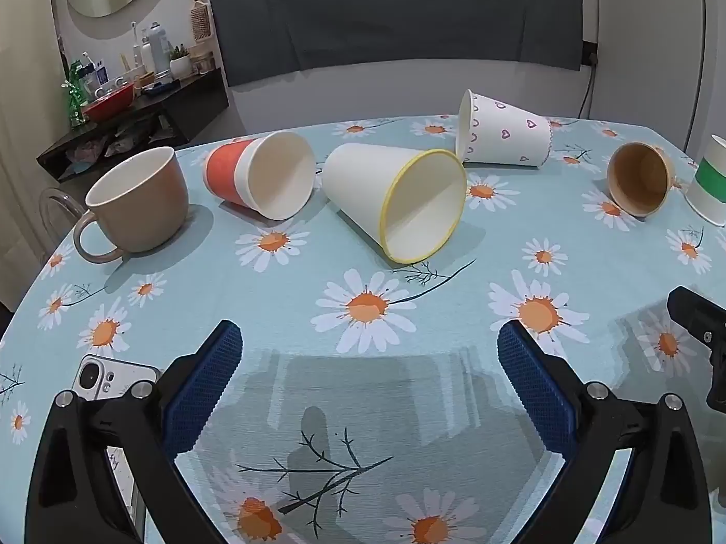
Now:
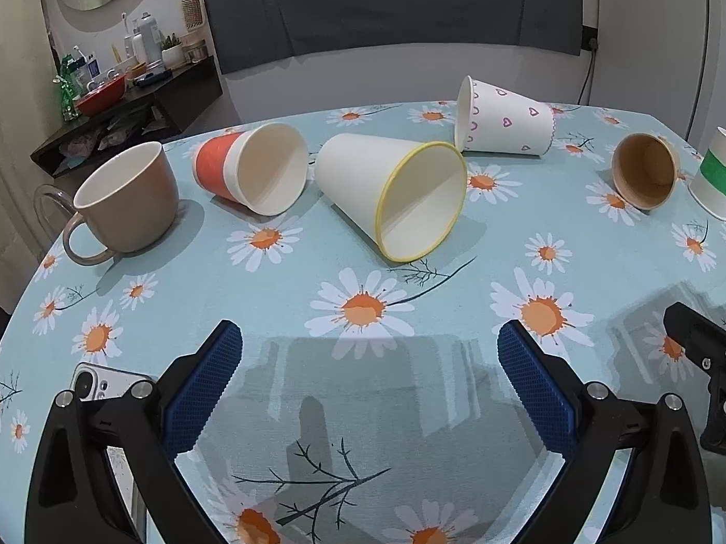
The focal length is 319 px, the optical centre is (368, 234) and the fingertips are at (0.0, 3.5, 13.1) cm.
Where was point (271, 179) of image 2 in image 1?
[279, 186]
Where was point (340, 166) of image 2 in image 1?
[346, 174]
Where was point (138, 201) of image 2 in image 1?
[149, 203]
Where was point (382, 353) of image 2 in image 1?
[384, 348]
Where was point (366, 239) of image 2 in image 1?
[371, 242]
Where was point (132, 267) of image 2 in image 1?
[141, 267]
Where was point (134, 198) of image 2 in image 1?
[145, 200]
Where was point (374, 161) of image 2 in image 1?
[378, 169]
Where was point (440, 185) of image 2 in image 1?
[440, 192]
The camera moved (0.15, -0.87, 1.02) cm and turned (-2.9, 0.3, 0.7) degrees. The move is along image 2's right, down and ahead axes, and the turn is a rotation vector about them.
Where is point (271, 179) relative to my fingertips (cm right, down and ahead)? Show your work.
In image 1: (279, 186)
Lens distortion: small
Corrected for the turn = (279, 186) rotated by (2.9, -0.3, -0.7) degrees = (276, 170)
Disparity in y = 170 - 179 = -9 px, too small to triangulate
Estimated depth: about 25.1 cm
Right of the camera: about -7.9 cm
Down from the camera: about -4.5 cm
From the fingertips = (right, down, depth) - fingertips = (-7.9, -4.5, 25.1) - (0.0, 3.5, 13.1) = (-7.9, -8.0, 12.0) cm
Is that point where the fingertips would close? no
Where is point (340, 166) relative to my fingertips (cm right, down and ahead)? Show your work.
In image 1: (346, 174)
Lens distortion: too large to triangulate
Estimated depth: about 20.1 cm
Right of the camera = (x - centre x) * depth / focal length = (340 - 368) * 20.1 / 319 = -1.8 cm
Down from the camera = (y - centre y) * depth / focal length = (166 - 234) * 20.1 / 319 = -4.3 cm
From the fingertips = (right, down, depth) - fingertips = (-1.8, -4.3, 20.1) - (0.0, 3.5, 13.1) = (-1.8, -7.8, 7.0) cm
Is that point where the fingertips would close? no
